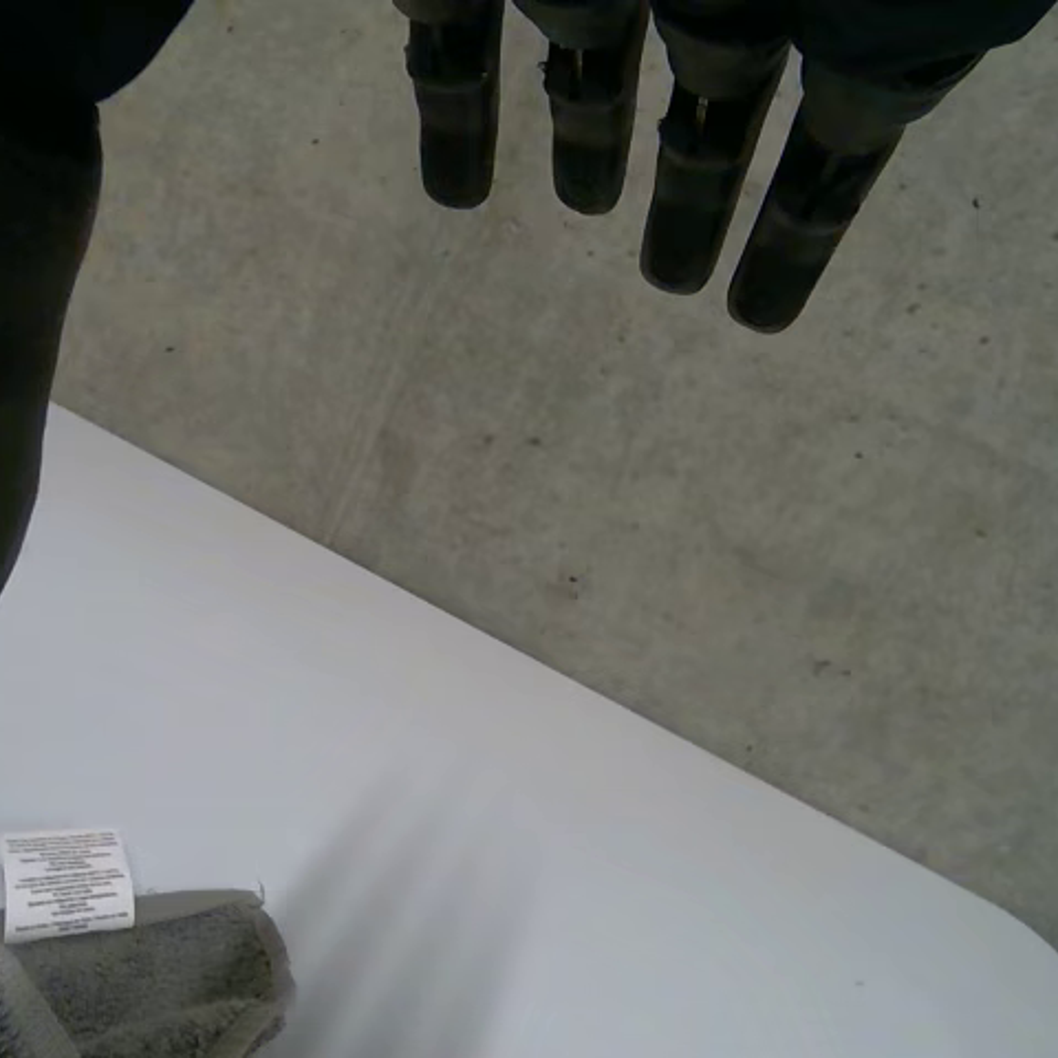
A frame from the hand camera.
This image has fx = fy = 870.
- Need depth of the white printed care label from the camera. No need to be exact.
- 0.32 m
- i wonder if the white printed care label is wider than 0.021 m
Return a boolean.
- True
